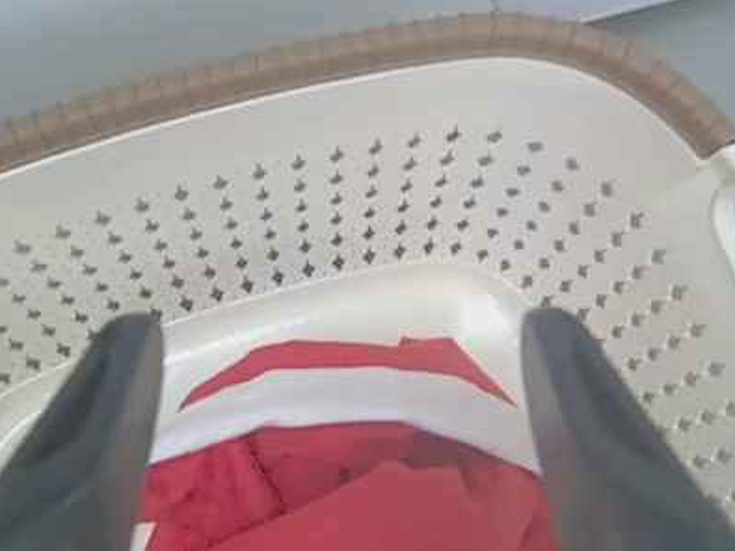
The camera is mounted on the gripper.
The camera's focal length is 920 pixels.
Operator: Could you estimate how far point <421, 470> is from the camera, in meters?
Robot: 0.290 m.
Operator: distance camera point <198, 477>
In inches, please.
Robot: 11.6 in.
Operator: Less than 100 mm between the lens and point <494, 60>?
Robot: No.
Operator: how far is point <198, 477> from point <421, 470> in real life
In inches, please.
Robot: 2.8 in.
